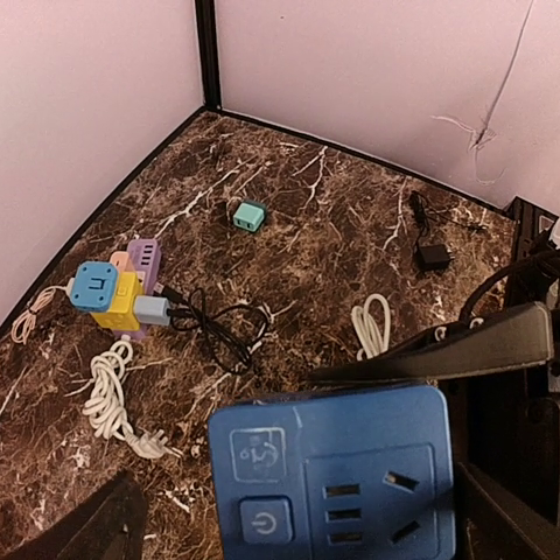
Measured along the approach axis, the fingertips are short of the yellow cube at x=118, y=317 by 36 cm.
To bring the fingertips to the blue cube-shaped plug adapter at x=341, y=475, the gripper must move 1 cm right, 1 cm up and 0 cm back.
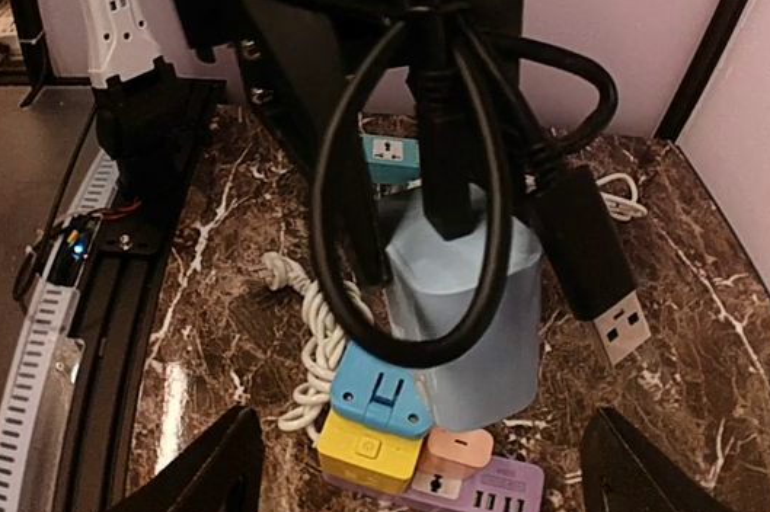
Measured along the approach axis, the fingertips are short of the purple power strip at x=502, y=496 by 12 cm.
